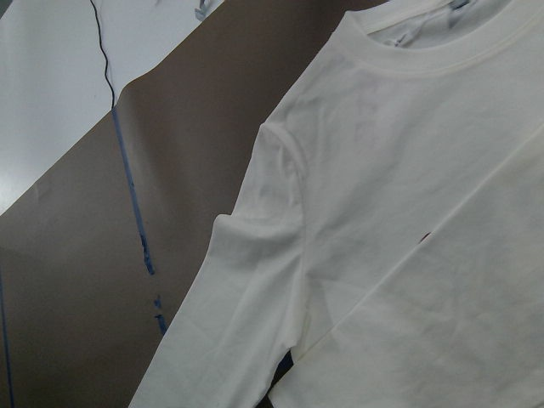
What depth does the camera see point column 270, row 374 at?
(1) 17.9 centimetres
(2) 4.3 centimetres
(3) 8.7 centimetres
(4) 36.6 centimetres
4
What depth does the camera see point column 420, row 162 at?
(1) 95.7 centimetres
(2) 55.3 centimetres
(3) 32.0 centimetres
3
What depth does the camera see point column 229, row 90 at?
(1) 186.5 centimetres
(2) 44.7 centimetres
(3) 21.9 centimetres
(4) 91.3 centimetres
2
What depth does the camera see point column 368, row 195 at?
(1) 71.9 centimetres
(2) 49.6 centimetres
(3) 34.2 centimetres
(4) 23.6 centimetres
3
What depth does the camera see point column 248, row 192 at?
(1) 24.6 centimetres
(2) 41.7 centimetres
2
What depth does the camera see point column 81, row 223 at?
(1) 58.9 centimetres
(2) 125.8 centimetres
1
